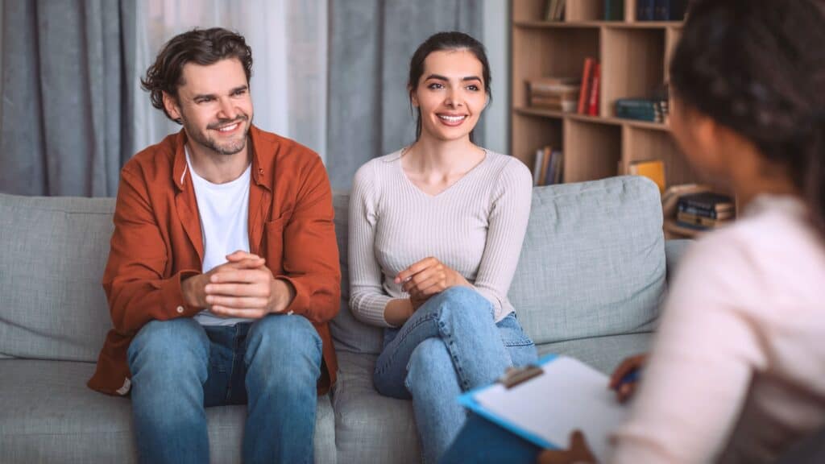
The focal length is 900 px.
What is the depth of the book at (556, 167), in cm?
422.7
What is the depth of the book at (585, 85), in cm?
392.0
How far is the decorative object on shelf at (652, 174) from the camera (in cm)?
366.6
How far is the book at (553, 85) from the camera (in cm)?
413.7
